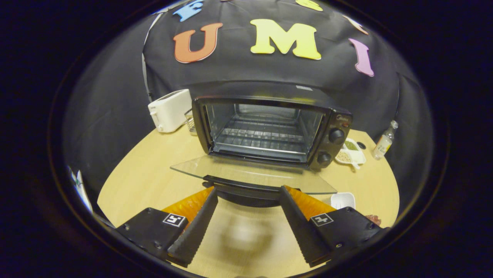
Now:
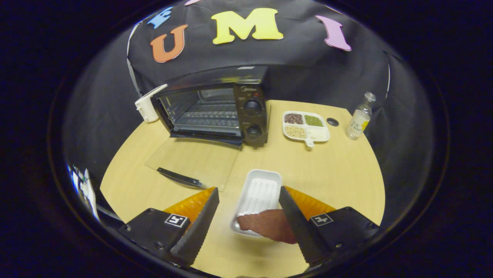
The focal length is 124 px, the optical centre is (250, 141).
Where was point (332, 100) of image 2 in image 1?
[353, 124]
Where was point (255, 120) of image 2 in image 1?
[332, 148]
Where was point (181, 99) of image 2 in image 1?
[223, 111]
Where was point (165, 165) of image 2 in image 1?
hidden
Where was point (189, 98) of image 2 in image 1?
[228, 111]
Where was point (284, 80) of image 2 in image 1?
hidden
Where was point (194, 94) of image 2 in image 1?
[231, 107]
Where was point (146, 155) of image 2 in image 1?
[168, 179]
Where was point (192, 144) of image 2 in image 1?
[240, 169]
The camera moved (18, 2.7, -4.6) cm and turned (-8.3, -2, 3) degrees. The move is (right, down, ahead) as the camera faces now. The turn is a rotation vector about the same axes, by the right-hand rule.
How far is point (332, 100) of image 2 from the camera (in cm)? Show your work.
Match in image 1: (353, 124)
Lens distortion: too large to triangulate
Depth: about 57.2 cm
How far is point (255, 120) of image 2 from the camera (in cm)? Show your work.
Match in image 1: (332, 148)
Lens distortion: too large to triangulate
Depth: about 27.1 cm
